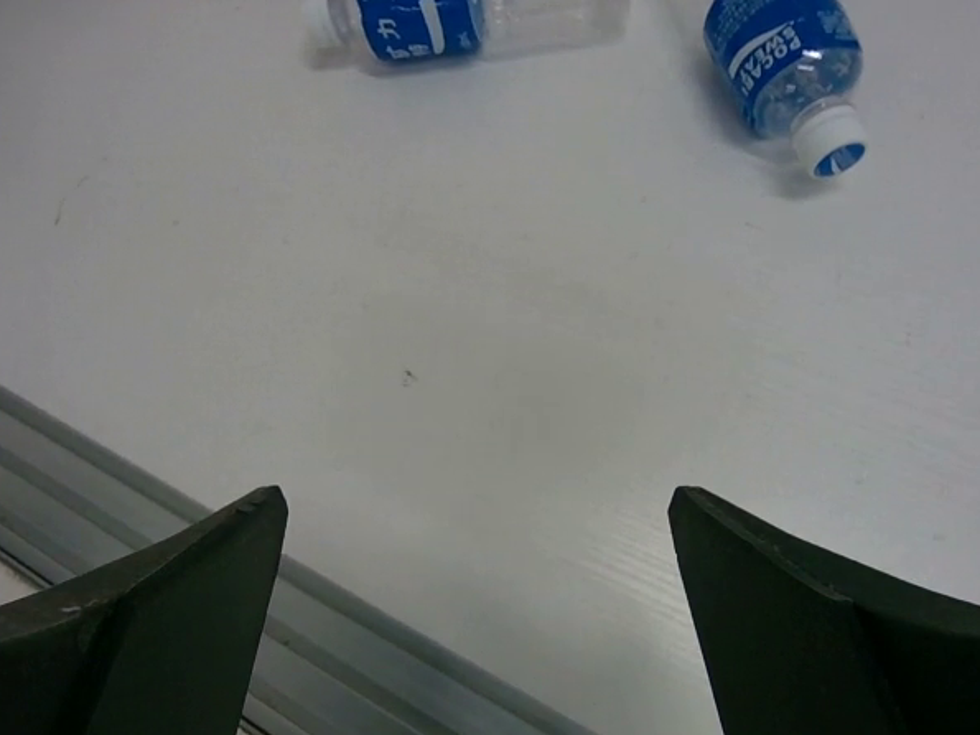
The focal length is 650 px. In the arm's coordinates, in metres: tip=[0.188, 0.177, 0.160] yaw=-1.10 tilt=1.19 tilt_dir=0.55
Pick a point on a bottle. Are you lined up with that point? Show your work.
Bottle: pixel (389, 32)
Going straight down, the gripper lands at: (553, 567)
Error right in the image: about -0.085 m
Error up in the image: about 0.327 m
Image right, in the arm's axes = (cos(yaw), sin(yaw)) = (cos(-1.10), sin(-1.10)) = (0.454, -0.891)
Image up, in the arm's axes = (-sin(yaw), cos(yaw)) = (0.891, 0.454)
Move = error right * image right + error up * image up = -0.085 * (0.454, -0.891) + 0.327 * (0.891, 0.454) = (0.253, 0.224) m
New position = tip + move = (0.188, 0.177) + (0.253, 0.224) = (0.441, 0.401) m
Length of the move = sqrt(0.253^2 + 0.224^2) = 0.338 m
Lined up (within 0.02 m)? 0.338 >= 0.02, so no
